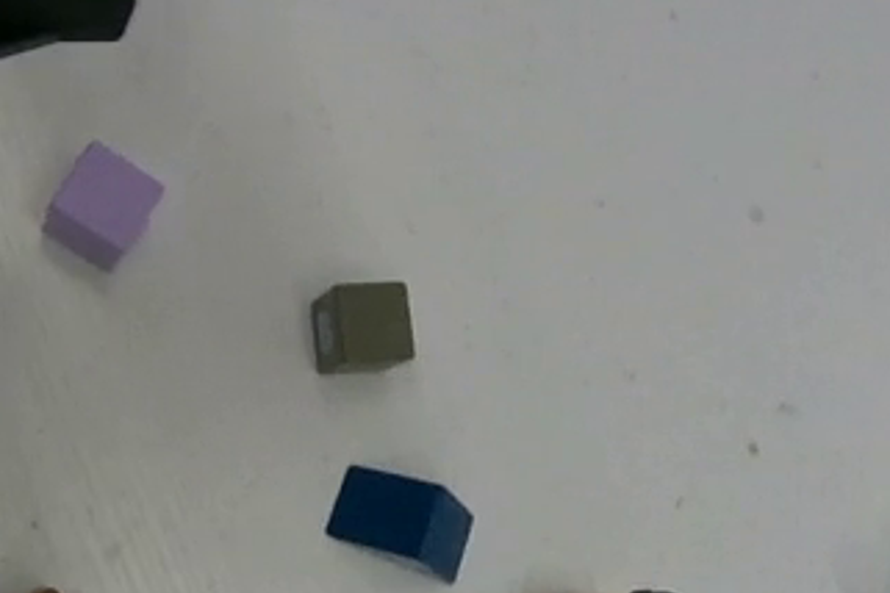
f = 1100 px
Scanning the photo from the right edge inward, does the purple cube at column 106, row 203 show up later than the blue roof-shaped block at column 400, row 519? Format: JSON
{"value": "yes"}
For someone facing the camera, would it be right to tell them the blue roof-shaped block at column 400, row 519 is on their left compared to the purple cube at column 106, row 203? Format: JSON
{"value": "yes"}
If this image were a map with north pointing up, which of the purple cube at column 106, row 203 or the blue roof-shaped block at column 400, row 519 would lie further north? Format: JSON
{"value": "the purple cube"}
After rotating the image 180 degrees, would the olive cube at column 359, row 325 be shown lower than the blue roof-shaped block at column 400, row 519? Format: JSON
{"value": "yes"}
